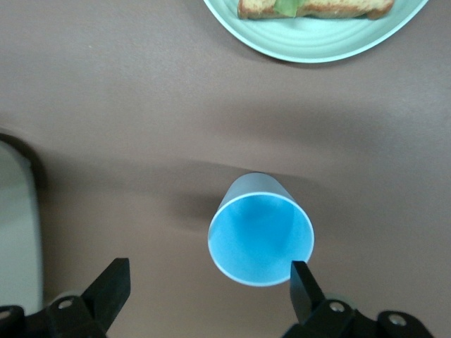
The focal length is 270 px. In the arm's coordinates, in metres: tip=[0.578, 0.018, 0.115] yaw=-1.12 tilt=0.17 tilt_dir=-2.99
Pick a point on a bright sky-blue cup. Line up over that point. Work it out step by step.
Bright sky-blue cup: at (251, 222)
Where the gripper would land: (217, 237)
Gap right in the image: about 0.028 m
Gap up in the image: about -0.020 m (measured in the arm's xy plane; from this camera angle, the point appears above the landing spot)
Image right, in the arm's axes = (cos(yaw), sin(yaw)) = (cos(-1.12), sin(-1.12)) = (0.436, -0.900)
Image up, in the arm's axes = (-sin(yaw), cos(yaw)) = (0.900, 0.436)
Move = gap right * image right + gap up * image up = 0.028 * (0.436, -0.900) + (-0.020) * (0.900, 0.436) = (-0.006, -0.034) m
New position = tip + move = (0.578, 0.018) + (-0.006, -0.034) = (0.572, -0.016) m
Length of the move = sqrt((-0.006)^2 + (-0.034)^2) = 0.035 m
Lined up already (within 0.02 m)? 0.035 >= 0.02, so no
